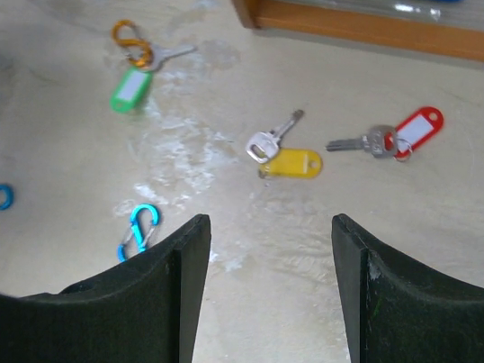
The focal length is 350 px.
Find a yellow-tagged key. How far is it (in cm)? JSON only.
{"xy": [296, 163], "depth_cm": 27.5}
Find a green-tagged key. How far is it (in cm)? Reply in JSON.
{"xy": [136, 80], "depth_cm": 30.1}
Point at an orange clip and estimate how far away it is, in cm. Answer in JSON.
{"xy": [138, 41], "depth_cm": 30.4}
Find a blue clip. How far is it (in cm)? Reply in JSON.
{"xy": [136, 232], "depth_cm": 28.7}
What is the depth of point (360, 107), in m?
0.274
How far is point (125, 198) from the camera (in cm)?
29.6
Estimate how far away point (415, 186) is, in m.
0.261
